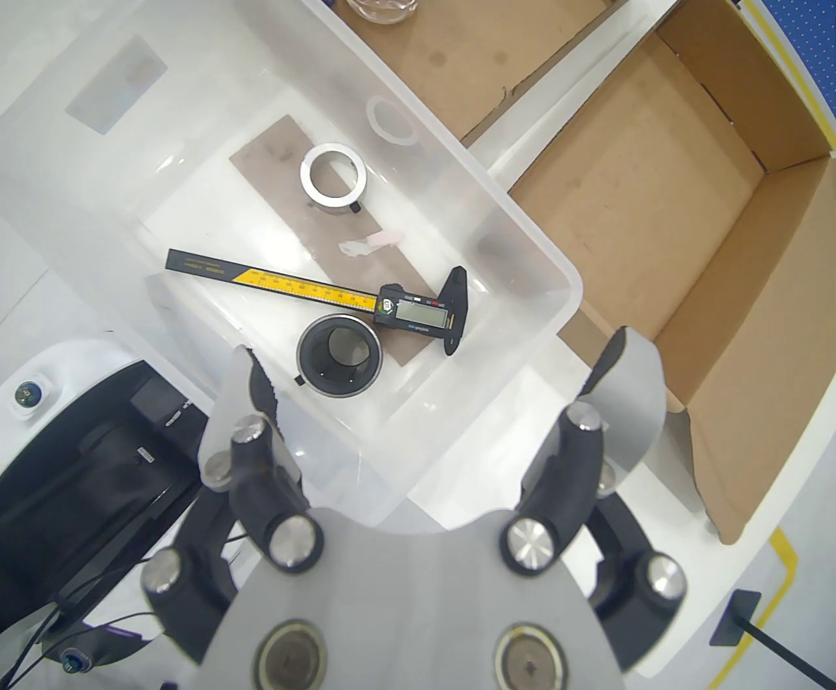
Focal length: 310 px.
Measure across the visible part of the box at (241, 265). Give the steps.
Physical size ≈ 19.6 cm
Edge pixels: (149, 362), (409, 91)
Size in pixels = √((409 − 149)² + (362 − 91)²) = 376 px
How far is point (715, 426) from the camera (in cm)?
25.9
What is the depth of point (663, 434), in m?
0.307
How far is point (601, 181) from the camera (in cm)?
28.4
